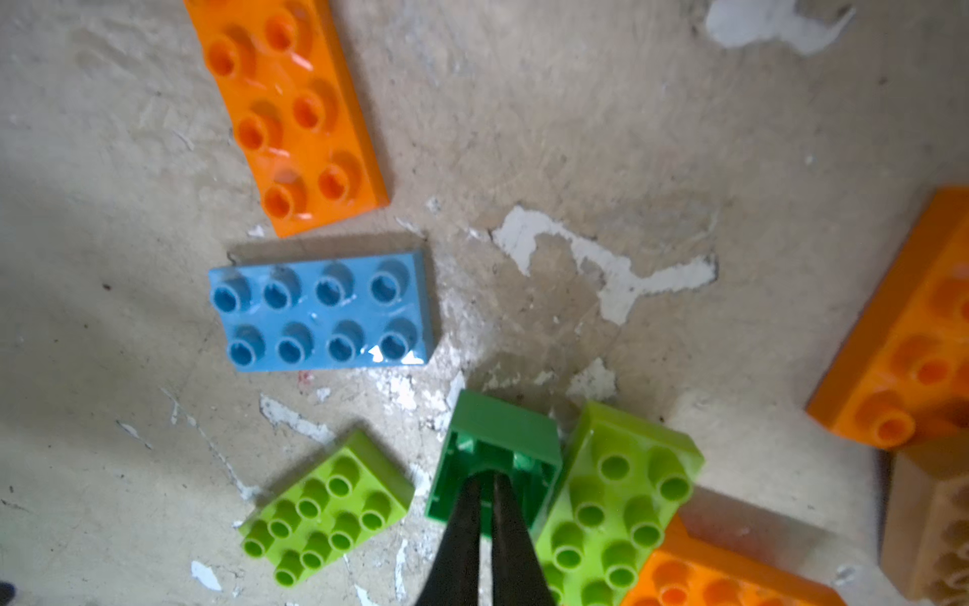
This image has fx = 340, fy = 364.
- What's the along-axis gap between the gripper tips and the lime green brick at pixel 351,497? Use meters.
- 0.015 meters
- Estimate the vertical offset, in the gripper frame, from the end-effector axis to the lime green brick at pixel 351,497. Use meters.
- 0.022 meters down
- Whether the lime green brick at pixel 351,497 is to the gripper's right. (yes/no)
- No
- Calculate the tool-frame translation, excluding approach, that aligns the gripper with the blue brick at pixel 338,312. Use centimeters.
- 4.3 centimeters left; 4.1 centimeters up
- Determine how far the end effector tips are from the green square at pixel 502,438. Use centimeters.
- 1.7 centimeters
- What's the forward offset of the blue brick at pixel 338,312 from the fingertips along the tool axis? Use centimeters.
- 2.5 centimeters
